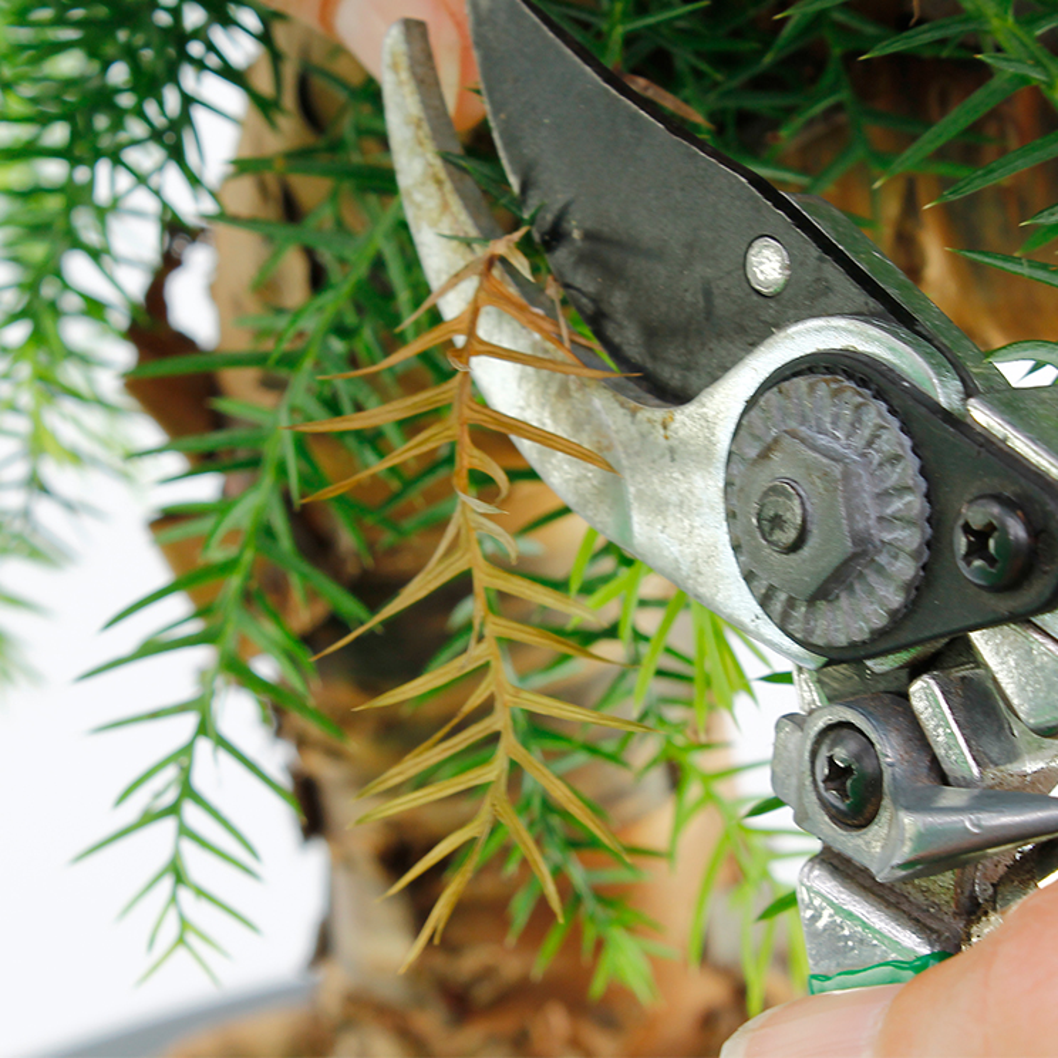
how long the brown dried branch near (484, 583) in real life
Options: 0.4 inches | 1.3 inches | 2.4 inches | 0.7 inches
2.4 inches
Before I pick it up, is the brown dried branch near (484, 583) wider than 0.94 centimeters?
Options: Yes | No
Yes
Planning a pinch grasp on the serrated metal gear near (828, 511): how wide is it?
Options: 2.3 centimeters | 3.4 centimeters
2.3 centimeters
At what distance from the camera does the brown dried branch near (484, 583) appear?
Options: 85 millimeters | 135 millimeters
135 millimeters
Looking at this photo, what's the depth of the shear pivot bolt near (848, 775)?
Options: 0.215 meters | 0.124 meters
0.124 meters
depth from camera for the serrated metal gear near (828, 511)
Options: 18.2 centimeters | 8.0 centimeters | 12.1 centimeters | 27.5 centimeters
12.1 centimeters
